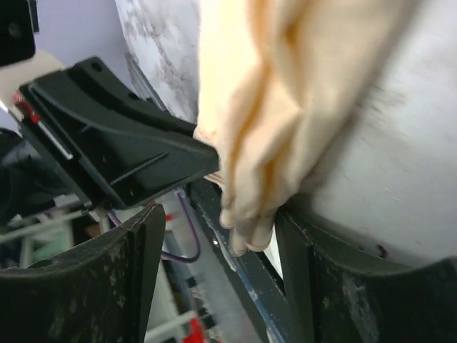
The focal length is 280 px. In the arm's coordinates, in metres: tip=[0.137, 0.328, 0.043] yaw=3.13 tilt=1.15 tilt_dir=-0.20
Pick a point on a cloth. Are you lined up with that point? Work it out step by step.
Cloth: pixel (288, 66)
Where the gripper would land if lowered straight down: (228, 207)
Error right in the image ≈ 0.025 m
Error up in the image ≈ 0.081 m
Image right, in the arm's axes = (cos(yaw), sin(yaw)) = (cos(3.13), sin(3.13)) = (-1.000, 0.012)
Image up, in the arm's axes = (-sin(yaw), cos(yaw)) = (-0.012, -1.000)
Move = error right × image right + error up × image up = 0.025 × (-1.000, 0.012) + 0.081 × (-0.012, -1.000) = (-0.026, -0.081) m
New position = tip + move = (0.137, 0.328) + (-0.026, -0.081) = (0.111, 0.247) m
Distance to move = √((-0.026)² + (-0.081)²) = 0.085 m
Lined up (within 0.02 m)? 0.085 ≥ 0.02, so no
